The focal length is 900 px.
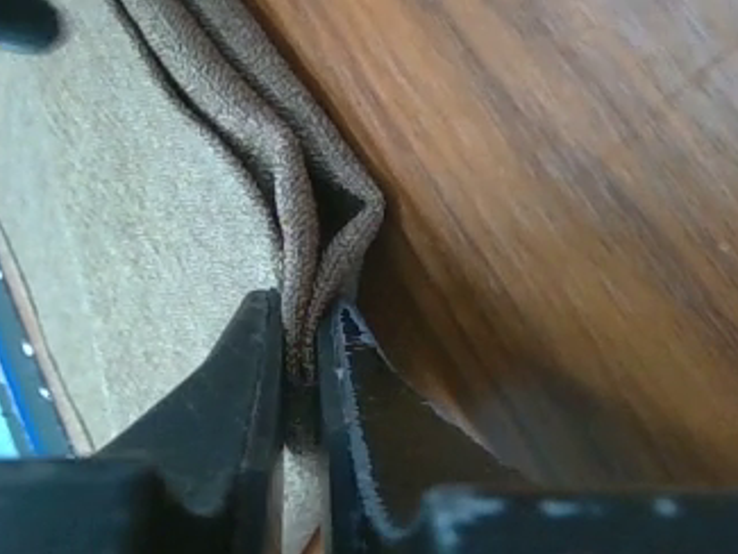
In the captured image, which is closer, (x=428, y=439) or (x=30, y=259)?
(x=428, y=439)

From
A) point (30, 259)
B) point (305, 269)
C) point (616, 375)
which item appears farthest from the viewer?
point (30, 259)

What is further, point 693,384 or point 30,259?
point 30,259

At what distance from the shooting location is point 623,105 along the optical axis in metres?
0.101

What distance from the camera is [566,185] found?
0.112 meters

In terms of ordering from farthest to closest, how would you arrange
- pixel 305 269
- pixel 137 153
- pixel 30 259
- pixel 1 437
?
pixel 1 437, pixel 30 259, pixel 137 153, pixel 305 269

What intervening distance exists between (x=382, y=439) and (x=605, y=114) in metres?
0.045

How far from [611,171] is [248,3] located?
8.4 cm

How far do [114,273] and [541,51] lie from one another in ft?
0.583

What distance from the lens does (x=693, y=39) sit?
91mm

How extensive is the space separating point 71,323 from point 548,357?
0.236 metres

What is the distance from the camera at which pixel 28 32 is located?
0.566 ft

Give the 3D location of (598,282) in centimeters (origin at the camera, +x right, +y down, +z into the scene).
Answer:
(2.8, 0.1, 11.3)

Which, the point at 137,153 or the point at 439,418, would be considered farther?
the point at 137,153

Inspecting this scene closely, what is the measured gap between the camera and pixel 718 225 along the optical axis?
9.6cm

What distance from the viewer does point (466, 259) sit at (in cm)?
13.2

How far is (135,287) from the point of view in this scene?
244 mm

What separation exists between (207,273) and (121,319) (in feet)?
0.260

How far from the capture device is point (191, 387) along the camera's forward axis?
4.02 inches

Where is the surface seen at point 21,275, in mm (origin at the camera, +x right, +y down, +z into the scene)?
(-147, 0, 370)

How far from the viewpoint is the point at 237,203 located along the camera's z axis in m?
0.170

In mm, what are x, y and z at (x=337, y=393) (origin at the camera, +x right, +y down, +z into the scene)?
(-4, 13, 102)

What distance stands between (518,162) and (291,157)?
0.154 ft
